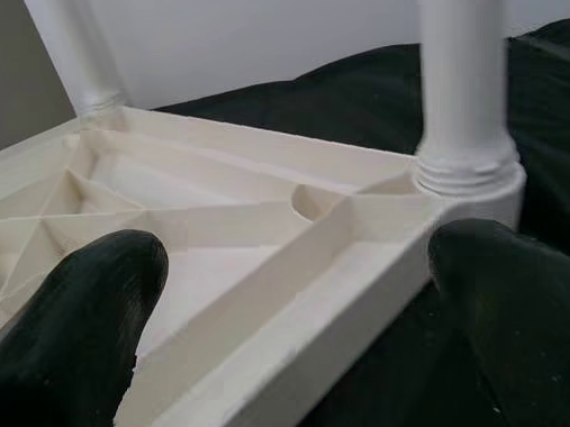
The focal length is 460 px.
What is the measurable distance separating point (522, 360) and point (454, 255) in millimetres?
24

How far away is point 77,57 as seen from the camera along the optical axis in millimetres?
541

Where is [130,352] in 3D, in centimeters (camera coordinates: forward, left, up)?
(8.1, 2.8, -2.5)

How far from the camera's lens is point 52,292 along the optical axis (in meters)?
0.07

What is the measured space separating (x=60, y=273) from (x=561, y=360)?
7.8 cm

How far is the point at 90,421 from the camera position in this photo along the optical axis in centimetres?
6.5

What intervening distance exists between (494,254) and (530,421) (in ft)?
0.09

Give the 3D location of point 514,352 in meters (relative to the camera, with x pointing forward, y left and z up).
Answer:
(0.075, -0.037, -0.022)

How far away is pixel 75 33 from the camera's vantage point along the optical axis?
0.54m

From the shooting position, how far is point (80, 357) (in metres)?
0.06

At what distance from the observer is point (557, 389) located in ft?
0.22

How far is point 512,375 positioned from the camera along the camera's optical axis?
0.07m

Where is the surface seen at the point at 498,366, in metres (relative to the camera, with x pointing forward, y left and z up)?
(0.078, -0.036, -0.026)

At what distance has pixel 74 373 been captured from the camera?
6.2 centimetres

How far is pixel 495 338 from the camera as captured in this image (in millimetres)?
79
